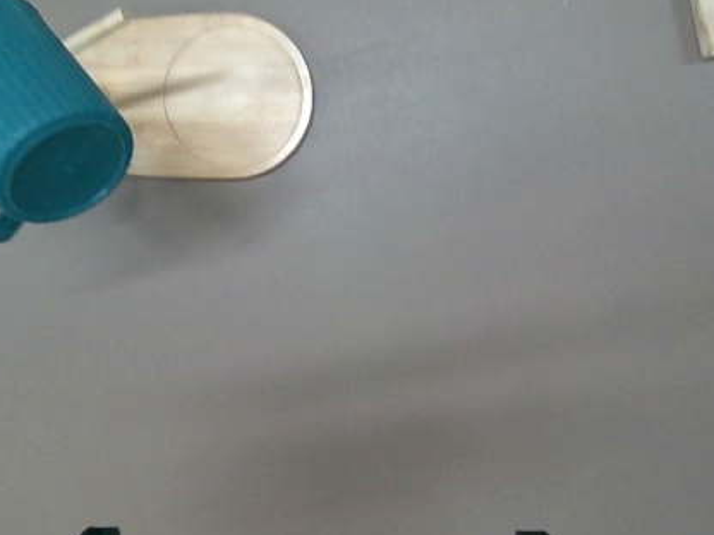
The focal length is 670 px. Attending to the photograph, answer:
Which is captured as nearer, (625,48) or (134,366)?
(625,48)

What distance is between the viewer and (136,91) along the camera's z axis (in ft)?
1.871

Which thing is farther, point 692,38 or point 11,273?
point 11,273

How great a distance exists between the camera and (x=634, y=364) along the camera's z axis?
22.95 inches

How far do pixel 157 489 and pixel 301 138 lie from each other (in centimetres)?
34.9

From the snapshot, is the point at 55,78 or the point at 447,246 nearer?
the point at 55,78

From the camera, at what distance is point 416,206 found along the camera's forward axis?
578mm

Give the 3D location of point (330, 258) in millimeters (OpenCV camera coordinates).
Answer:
(-23, -8, 585)

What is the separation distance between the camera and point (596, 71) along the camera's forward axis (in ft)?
1.838

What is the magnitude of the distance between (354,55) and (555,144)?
186 millimetres

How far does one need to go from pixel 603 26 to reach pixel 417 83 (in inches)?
6.30

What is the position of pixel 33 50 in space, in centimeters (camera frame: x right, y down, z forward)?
(-16.0, -10.7, 33.2)

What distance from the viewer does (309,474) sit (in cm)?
60.5

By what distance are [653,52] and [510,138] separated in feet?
0.447

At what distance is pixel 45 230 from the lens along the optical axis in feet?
1.951

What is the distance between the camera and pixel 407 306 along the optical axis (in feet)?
1.924

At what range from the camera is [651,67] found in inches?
21.97
